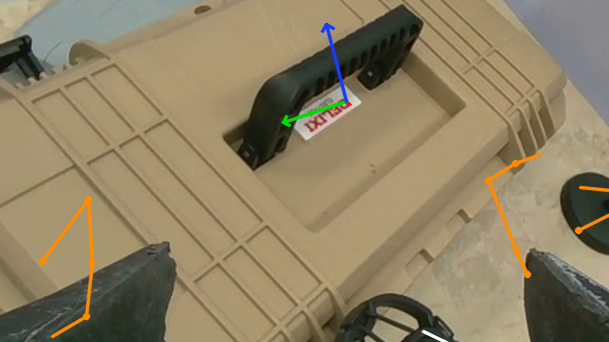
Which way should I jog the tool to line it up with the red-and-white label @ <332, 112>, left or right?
left
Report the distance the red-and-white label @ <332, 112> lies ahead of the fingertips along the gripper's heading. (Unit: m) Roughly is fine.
0.23
